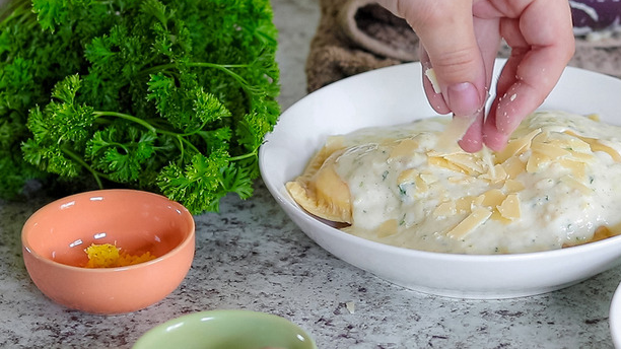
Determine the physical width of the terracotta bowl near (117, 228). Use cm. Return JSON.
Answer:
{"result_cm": 8}
